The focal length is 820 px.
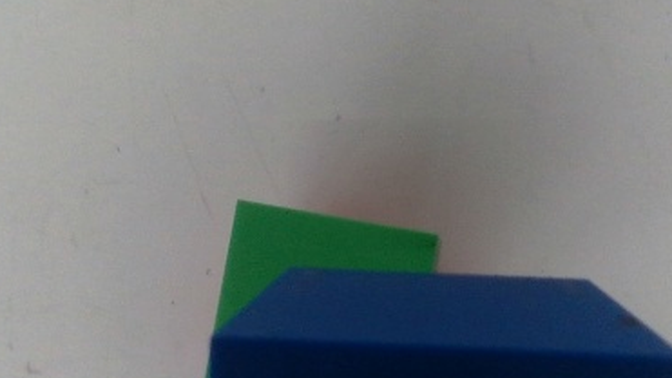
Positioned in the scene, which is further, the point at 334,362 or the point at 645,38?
the point at 645,38

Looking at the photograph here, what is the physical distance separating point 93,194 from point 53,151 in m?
0.022

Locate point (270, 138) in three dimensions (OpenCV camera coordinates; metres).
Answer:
(-0.024, -0.018, 0.300)

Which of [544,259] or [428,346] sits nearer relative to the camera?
[428,346]

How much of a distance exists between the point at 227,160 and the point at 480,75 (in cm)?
9.7

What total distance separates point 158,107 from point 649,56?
17.7 centimetres

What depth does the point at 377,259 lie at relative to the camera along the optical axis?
21.4 cm

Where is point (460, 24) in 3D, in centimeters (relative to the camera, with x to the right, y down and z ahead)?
(4.5, -6.0, 29.9)

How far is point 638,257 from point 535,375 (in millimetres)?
206

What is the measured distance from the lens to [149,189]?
30.1 cm

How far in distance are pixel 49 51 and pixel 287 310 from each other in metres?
0.223

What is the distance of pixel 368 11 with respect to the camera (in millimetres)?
303

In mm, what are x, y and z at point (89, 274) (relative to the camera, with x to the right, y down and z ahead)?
(-88, 31, 300)

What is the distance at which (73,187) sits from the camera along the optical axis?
0.304 meters

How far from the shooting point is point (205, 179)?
30.0 cm

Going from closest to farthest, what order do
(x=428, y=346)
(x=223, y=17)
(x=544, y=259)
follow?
(x=428, y=346) → (x=544, y=259) → (x=223, y=17)

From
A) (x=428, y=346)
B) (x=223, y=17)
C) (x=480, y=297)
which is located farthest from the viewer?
(x=223, y=17)

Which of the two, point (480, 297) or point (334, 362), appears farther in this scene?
point (480, 297)

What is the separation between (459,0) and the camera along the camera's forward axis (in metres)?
0.300

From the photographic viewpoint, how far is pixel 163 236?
29.9 centimetres

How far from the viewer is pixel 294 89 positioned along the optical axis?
30.2 cm

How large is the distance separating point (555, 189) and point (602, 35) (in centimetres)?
5.8

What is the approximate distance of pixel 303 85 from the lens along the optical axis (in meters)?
0.302
